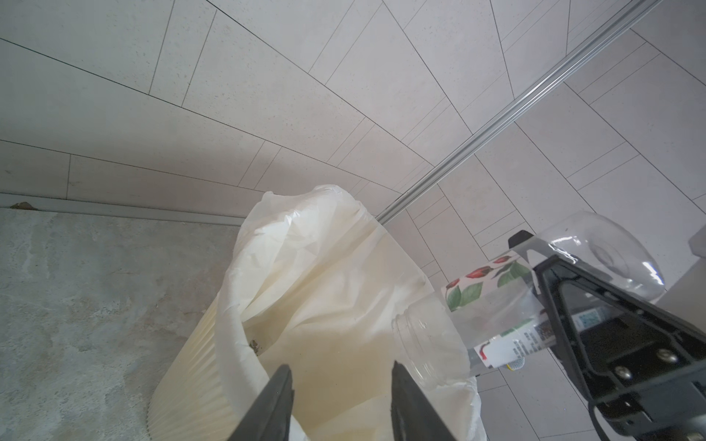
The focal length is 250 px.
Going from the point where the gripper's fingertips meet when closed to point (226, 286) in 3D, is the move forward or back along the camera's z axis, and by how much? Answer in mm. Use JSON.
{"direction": "forward", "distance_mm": 52}

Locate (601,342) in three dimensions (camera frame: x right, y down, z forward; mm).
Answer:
(187, 75, 177)

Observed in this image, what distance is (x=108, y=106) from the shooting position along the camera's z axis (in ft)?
1.059

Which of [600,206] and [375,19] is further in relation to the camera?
[600,206]

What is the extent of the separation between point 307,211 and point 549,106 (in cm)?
76.3

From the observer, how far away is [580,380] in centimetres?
18.1

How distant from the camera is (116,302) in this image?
33.8 cm

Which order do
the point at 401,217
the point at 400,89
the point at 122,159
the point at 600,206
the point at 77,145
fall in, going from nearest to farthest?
the point at 77,145
the point at 122,159
the point at 400,89
the point at 600,206
the point at 401,217

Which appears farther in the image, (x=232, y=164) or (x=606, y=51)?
(x=606, y=51)

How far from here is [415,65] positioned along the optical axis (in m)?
0.440

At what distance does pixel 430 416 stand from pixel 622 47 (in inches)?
35.76

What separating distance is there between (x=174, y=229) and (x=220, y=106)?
0.221m

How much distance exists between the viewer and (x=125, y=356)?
315mm

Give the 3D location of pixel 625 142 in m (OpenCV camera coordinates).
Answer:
(0.639, -0.188, 0.558)

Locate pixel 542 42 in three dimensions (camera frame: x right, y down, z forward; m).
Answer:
(0.420, -0.372, 0.519)

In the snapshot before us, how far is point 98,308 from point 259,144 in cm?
32.5

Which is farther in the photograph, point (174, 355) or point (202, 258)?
point (202, 258)

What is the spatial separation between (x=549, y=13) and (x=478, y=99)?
0.166 metres

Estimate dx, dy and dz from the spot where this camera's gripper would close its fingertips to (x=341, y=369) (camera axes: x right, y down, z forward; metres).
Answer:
(-0.001, 0.132, 0.253)

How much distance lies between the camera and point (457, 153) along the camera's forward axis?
2.486 feet

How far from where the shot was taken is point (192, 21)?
0.286m

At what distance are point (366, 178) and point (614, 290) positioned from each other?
56.0 centimetres

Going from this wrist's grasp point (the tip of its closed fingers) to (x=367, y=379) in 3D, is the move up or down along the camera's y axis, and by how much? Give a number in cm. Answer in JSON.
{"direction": "down", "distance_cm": 13.4}

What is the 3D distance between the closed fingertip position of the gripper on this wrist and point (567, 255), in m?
0.202

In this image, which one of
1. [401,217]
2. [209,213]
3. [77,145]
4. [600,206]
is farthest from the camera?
[401,217]

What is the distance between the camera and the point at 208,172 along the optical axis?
0.468 m

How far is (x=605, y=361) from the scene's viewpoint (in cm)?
17.4
